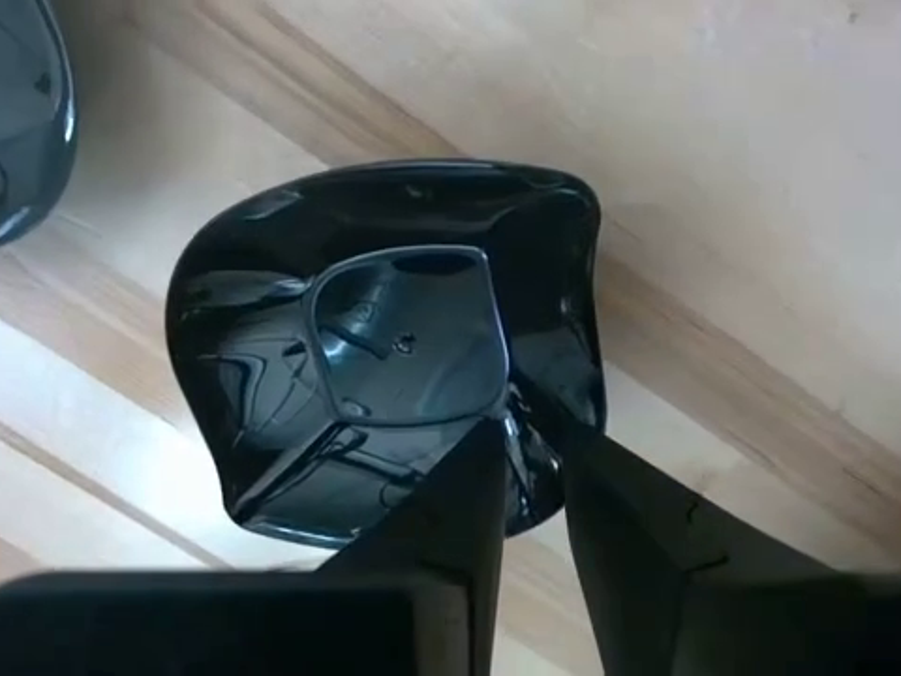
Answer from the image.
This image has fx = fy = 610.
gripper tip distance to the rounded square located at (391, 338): 3.3 centimeters.
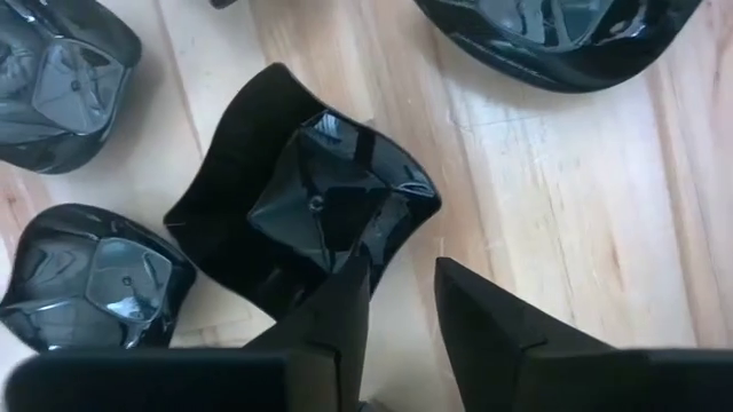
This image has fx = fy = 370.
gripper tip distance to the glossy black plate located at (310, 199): 5.6 centimeters.
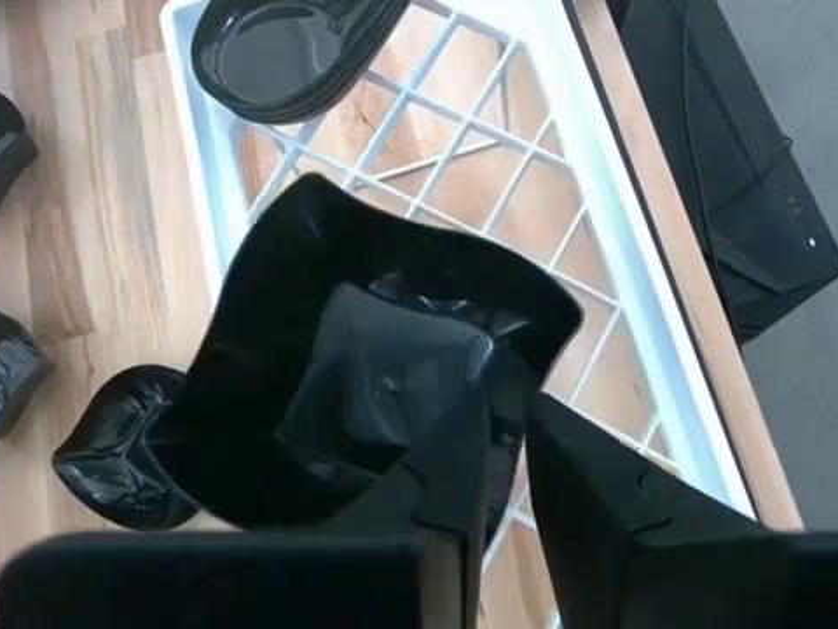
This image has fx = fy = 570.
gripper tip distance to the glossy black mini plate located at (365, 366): 5.3 centimeters.
